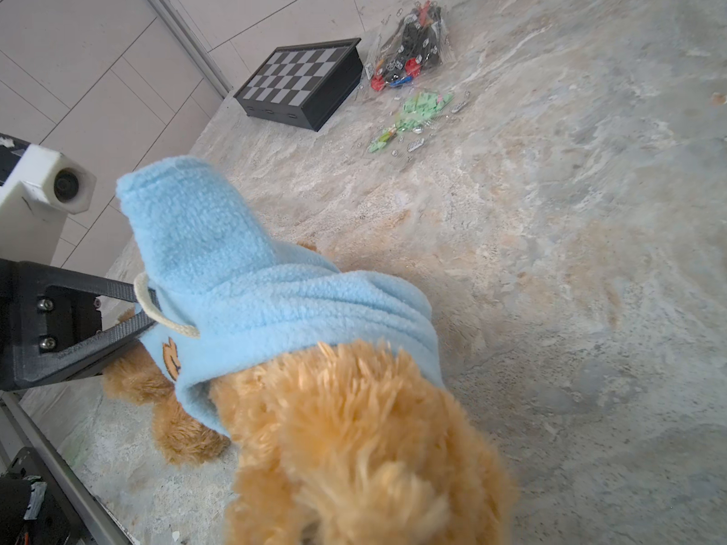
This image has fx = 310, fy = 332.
<question>What depth does the camera see the point at <475, 264> at?</question>
<answer>23.5 cm</answer>
<question>Checking: how far is the point at <686, 116> from my camera right now?</question>
<answer>22.5 cm</answer>
<question>40 cm: is the point at <684, 146> farther than that from the camera?</question>
<answer>no</answer>
<question>Please report the distance between the lens and the point at <612, 469>.</question>
<answer>14.7 cm</answer>
<question>If you measured straight from the point at <686, 116> to the point at <614, 146> with a ruler, what would you get?</question>
<answer>4.1 cm</answer>
<question>How far is the point at <181, 66> from where the picture was taken?</question>
<answer>71.4 cm</answer>
<question>Checking: how far is the point at <614, 146> from my camera right now?</question>
<answer>23.7 cm</answer>
<question>Work out how far the point at <208, 232> is from the camera's viewpoint.</question>
<answer>12.9 cm</answer>
